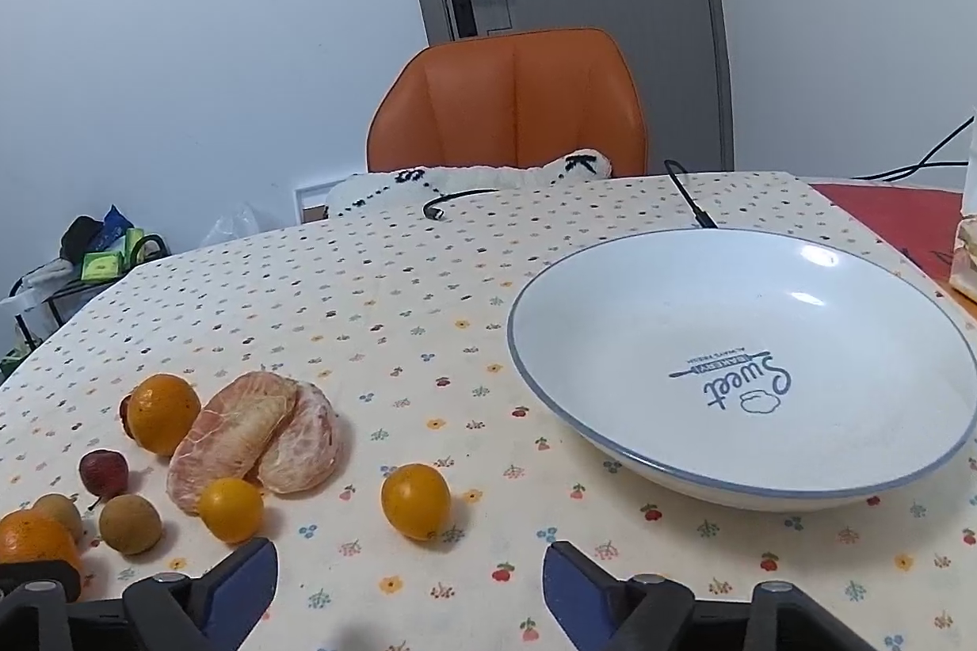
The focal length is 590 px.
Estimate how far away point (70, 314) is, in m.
1.895
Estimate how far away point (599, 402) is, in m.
0.239
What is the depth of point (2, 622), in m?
0.070
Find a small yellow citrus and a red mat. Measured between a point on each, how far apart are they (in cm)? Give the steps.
Small yellow citrus: at (414, 501), depth ≈ 19.9 cm
Red mat: at (882, 210), depth ≈ 38.3 cm
Offset in the image plane ≈ 47.2 cm
Depth offset = 38.3 − 19.9 = 18.4 cm
Distance = √(offset in the image plane² + depth offset²) = √(47.2² + 18.4²) = 50.7 cm
